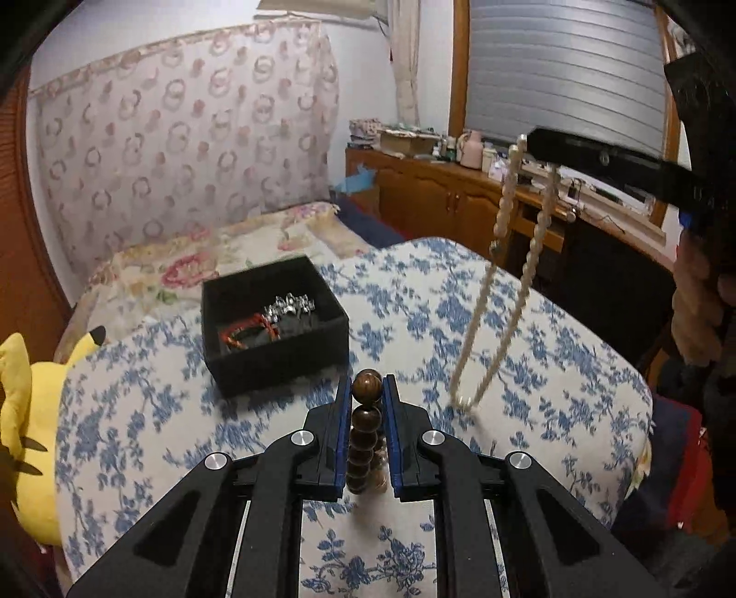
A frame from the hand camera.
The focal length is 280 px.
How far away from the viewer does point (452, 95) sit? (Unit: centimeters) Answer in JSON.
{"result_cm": 149.0}
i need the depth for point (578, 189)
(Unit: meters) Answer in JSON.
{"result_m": 1.088}
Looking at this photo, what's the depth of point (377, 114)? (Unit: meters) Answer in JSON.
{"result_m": 1.979}
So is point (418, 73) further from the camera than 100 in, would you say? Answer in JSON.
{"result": false}
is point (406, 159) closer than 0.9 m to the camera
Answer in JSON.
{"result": false}
